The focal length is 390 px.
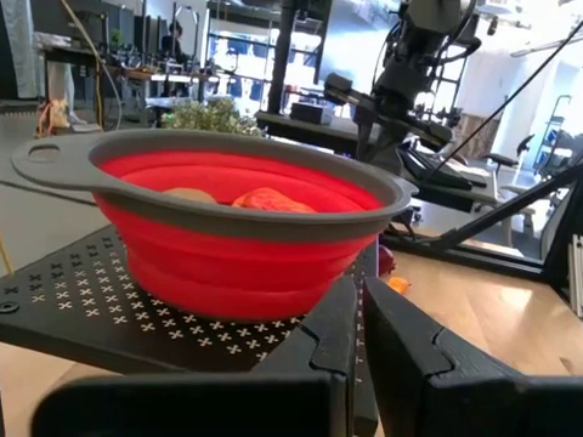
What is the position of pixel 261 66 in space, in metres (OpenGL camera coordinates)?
(-0.329, 1.733, -4.519)

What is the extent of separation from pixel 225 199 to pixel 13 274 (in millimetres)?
150

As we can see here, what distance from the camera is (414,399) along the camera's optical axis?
64 millimetres

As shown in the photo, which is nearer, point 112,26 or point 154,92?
point 112,26

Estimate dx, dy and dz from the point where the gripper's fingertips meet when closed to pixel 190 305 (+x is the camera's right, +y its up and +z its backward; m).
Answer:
(-0.071, -0.026, -0.103)

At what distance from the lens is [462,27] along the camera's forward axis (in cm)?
44.8

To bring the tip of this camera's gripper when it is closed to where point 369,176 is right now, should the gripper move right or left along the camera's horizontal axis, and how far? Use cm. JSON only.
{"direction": "right", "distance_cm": 4.2}

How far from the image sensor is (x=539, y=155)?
13.412 feet

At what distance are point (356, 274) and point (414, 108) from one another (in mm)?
299

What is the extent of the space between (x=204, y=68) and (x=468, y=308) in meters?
4.623

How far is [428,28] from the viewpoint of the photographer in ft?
1.448

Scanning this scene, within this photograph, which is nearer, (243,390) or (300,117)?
(243,390)

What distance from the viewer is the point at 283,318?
22.7 centimetres

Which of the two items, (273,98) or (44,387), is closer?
(44,387)

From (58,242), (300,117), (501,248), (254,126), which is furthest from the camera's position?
(58,242)

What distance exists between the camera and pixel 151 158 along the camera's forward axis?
30.0 cm

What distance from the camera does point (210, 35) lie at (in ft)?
15.046

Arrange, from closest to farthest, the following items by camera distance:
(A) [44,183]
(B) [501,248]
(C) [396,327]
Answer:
1. (C) [396,327]
2. (A) [44,183]
3. (B) [501,248]

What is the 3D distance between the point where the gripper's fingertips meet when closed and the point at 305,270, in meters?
0.087

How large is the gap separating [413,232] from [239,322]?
26.96 inches

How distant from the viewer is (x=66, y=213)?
115.75 inches

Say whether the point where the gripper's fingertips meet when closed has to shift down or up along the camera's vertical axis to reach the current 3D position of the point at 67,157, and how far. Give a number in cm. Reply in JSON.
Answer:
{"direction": "up", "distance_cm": 5.0}

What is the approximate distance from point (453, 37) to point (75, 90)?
5072 millimetres

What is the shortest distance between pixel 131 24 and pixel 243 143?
486.3 cm

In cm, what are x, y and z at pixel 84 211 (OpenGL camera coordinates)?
(-152.4, 4.8, -301.3)

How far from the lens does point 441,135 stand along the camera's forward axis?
50.6cm

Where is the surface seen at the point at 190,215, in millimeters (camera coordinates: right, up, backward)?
(-42, 1, -167)
